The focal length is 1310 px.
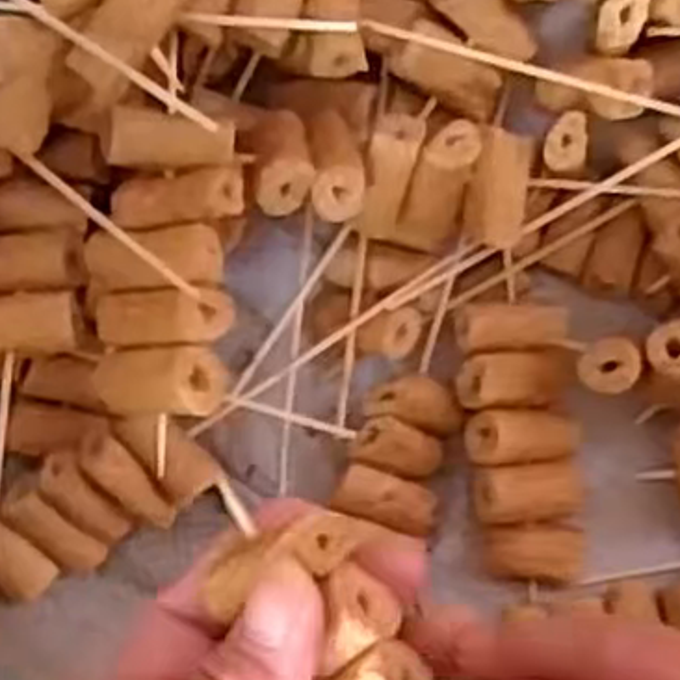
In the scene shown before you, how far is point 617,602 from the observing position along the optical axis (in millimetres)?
445

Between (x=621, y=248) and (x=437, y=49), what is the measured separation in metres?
0.098

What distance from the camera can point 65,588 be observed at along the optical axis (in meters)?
0.457

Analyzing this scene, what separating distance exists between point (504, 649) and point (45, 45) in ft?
0.671

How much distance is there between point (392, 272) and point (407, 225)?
2.6 centimetres

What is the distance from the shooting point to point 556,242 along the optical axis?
18.47 inches

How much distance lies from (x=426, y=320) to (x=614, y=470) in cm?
8.8

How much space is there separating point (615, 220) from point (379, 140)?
106 mm

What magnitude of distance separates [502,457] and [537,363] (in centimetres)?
3.8

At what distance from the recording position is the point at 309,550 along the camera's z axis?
0.980ft

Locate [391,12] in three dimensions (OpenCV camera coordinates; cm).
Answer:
(1.7, -11.1, 44.7)

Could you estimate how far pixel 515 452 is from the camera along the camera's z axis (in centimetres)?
44.9

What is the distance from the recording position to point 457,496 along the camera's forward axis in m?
0.470

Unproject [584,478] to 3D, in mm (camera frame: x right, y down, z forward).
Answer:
(88, 50, 470)

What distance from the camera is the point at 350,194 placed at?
1.338 feet

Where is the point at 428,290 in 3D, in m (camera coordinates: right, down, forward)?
(0.030, -0.017, 0.452)

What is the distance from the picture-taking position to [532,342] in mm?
457

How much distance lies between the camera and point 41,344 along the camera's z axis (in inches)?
16.06
